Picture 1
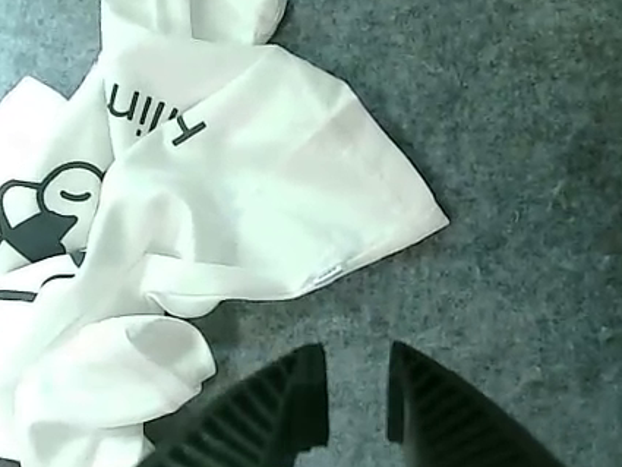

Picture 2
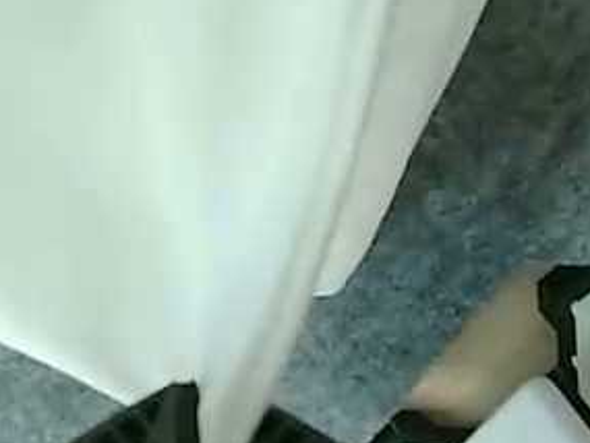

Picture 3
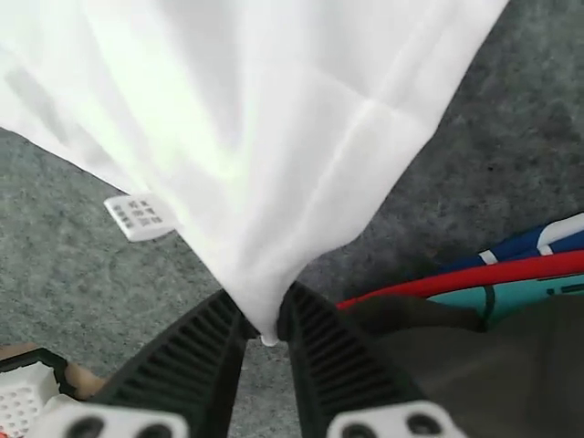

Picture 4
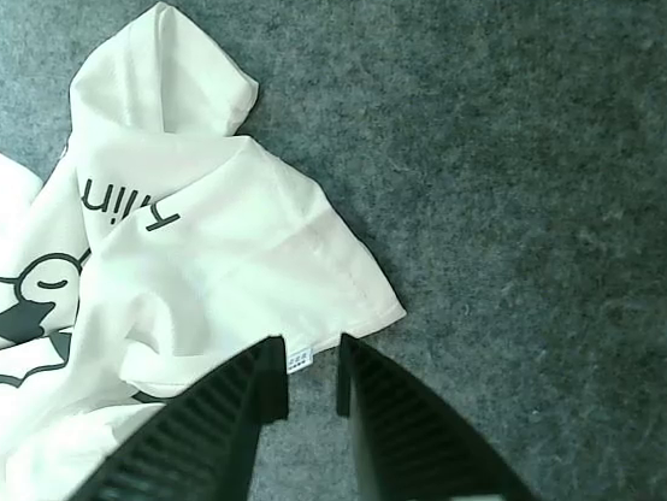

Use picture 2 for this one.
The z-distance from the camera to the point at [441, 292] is 7.1 inches.
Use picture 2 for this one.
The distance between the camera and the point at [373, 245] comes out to 6.6 inches.
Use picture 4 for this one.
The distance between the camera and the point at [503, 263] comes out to 8.9 inches.
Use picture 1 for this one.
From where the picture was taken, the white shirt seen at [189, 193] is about 10.2 inches away.
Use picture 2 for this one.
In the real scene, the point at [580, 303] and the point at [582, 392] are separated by 0.7 inches, point to point.
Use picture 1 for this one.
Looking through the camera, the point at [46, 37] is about 11.9 inches away.
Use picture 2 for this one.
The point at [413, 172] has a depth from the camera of 6.4 inches.
